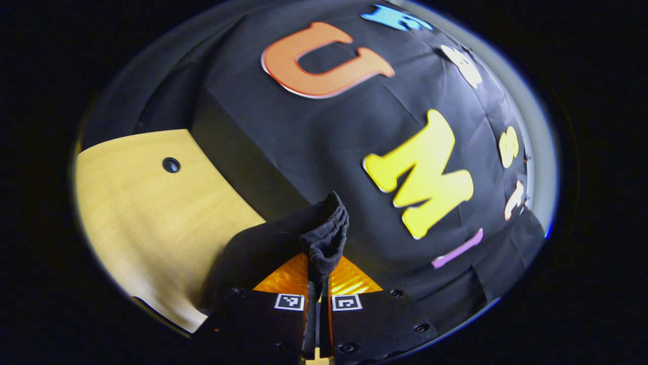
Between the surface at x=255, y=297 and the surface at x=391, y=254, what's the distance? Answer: Just about 52.4 cm.
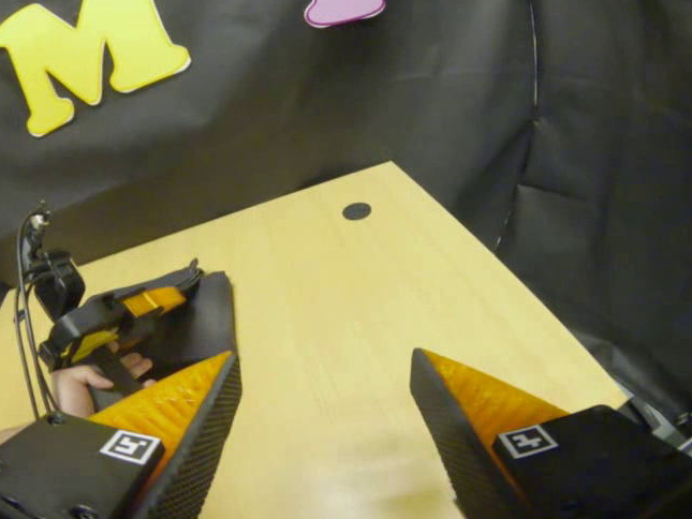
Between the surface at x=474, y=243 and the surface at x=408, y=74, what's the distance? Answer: Just about 41.8 cm.
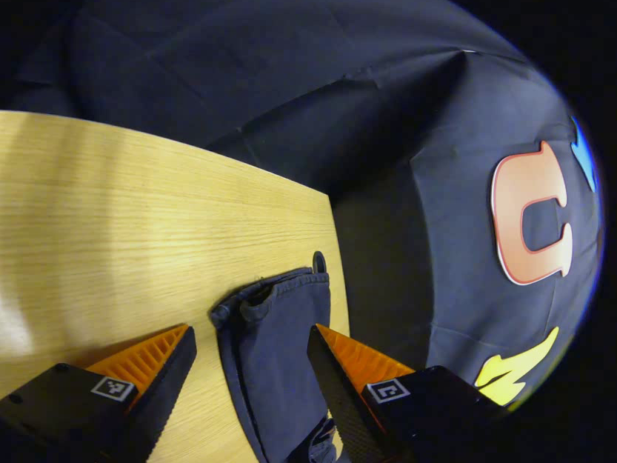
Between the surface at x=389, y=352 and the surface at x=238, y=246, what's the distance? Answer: Just about 41.9 cm.
